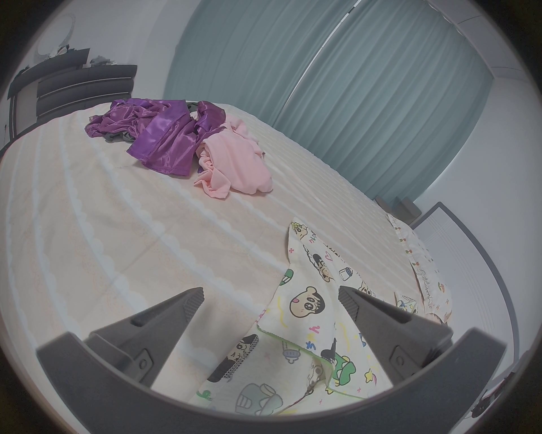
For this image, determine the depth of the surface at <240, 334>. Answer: 129 millimetres.
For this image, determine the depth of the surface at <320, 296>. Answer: 185 millimetres.
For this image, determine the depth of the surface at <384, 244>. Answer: 534 millimetres.
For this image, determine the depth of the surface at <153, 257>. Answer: 138 millimetres.
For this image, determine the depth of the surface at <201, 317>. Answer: 124 millimetres.
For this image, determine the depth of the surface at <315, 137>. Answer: 1217 millimetres.
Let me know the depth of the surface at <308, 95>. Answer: Roughly 1030 millimetres.
